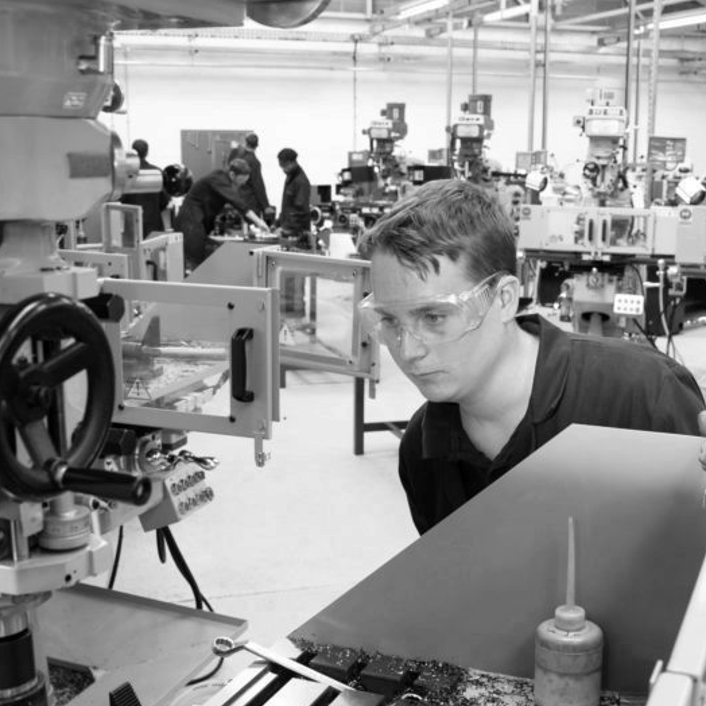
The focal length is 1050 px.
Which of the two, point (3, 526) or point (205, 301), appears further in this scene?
point (205, 301)

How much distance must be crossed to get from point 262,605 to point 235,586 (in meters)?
0.18

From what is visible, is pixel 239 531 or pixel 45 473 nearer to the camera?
pixel 45 473

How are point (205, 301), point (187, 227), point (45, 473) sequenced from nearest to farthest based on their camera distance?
point (45, 473) < point (205, 301) < point (187, 227)

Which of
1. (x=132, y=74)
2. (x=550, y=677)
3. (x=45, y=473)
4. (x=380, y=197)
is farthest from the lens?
(x=132, y=74)

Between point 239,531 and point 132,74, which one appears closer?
point 239,531

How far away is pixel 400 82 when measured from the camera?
11.9 meters

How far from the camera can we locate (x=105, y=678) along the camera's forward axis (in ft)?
7.44

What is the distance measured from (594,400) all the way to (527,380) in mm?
106

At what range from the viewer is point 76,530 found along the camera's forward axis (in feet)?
2.87

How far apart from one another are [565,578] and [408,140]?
11271 millimetres

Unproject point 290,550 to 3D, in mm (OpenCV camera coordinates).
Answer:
(-219, 691, 3650)

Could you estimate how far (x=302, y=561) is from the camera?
355cm

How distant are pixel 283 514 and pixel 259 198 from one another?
373 cm

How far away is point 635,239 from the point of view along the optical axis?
530 centimetres

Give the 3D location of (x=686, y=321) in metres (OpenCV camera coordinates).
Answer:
(2.43, -0.23, 7.54)

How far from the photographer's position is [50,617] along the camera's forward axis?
255 cm

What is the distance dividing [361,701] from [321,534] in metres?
2.66

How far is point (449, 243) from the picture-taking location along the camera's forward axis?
1.43 metres

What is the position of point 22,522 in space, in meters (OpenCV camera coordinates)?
(-0.26, 0.13, 0.83)

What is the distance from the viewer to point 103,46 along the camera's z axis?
87cm

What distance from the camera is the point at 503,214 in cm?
151

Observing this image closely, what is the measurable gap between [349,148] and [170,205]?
6041mm
